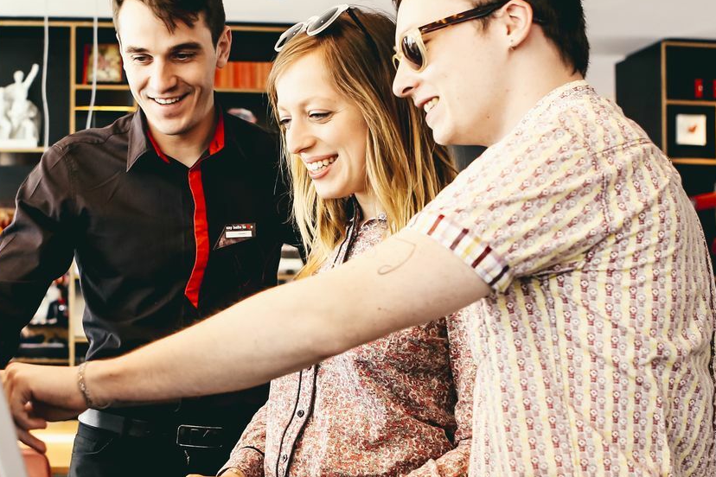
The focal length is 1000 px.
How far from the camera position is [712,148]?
7.87m

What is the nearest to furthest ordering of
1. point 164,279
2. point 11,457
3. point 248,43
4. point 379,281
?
point 11,457 < point 379,281 < point 164,279 < point 248,43

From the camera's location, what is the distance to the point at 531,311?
1.05 meters

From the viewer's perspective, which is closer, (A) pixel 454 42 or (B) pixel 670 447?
(B) pixel 670 447

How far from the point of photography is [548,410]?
103 centimetres

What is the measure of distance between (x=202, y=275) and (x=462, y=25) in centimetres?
109

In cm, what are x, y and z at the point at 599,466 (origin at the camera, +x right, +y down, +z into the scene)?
(23, 22, 100)

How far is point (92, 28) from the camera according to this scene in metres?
6.46

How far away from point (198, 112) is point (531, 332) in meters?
1.26

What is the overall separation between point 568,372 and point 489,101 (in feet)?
1.15

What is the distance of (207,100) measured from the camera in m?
2.16

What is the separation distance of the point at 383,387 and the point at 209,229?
941 mm

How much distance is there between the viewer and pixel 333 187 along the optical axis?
5.06 feet

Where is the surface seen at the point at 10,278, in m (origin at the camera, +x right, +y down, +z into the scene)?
(-0.73, 0.08, 2.03)

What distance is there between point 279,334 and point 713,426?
0.46 metres

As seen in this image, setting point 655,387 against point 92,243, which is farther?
point 92,243

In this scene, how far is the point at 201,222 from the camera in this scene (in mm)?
2157

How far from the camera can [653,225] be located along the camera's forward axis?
1.03 meters

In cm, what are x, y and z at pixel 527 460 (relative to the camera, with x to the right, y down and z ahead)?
(17, 22, 103)

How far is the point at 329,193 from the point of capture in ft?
5.09

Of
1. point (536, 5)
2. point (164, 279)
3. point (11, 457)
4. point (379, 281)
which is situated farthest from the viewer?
point (164, 279)

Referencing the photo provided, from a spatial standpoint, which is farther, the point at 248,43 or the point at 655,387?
the point at 248,43

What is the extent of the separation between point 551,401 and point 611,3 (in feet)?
19.8
